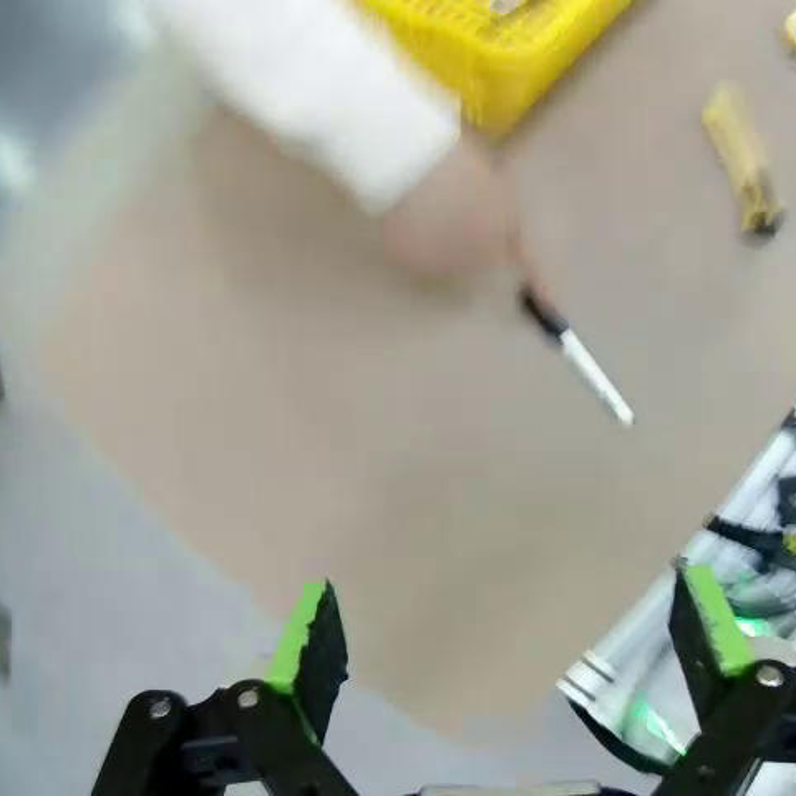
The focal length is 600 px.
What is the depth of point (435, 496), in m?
0.471
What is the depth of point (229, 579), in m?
0.471
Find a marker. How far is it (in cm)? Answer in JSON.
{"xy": [549, 322], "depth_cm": 46.4}
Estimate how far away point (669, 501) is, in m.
0.474
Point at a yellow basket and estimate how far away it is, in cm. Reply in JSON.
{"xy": [495, 58], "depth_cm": 33.2}
